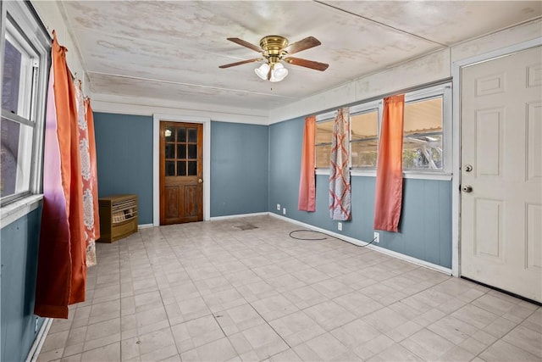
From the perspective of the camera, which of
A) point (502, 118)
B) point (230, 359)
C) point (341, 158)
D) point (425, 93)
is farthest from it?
point (341, 158)

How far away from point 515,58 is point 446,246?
1.98 meters

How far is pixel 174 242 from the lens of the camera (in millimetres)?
4340

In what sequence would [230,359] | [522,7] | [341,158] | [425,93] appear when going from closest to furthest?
[230,359], [522,7], [425,93], [341,158]

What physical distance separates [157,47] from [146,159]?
9.30 feet

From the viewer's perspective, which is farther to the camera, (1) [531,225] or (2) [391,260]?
(2) [391,260]

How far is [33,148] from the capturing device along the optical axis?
1876mm

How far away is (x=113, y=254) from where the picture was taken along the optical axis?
12.2ft

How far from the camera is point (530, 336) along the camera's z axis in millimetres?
1976

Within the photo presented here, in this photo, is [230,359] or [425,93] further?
[425,93]

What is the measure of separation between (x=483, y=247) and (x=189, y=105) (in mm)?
5334

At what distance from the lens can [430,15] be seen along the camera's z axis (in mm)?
2354

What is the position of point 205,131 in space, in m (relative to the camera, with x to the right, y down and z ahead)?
(-1.42, -1.06, 5.89)

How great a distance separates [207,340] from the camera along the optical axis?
193 centimetres

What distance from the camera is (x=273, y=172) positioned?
6473mm

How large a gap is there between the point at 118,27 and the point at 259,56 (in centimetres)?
148

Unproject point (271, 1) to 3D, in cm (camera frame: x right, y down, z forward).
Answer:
(0, -141, 214)

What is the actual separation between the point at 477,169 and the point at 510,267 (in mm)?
970

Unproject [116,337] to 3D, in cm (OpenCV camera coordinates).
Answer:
(-111, 113, 196)

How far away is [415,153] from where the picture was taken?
135 inches

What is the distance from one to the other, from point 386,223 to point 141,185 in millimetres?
4442

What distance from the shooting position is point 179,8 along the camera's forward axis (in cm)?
227

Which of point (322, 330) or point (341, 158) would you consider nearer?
point (322, 330)
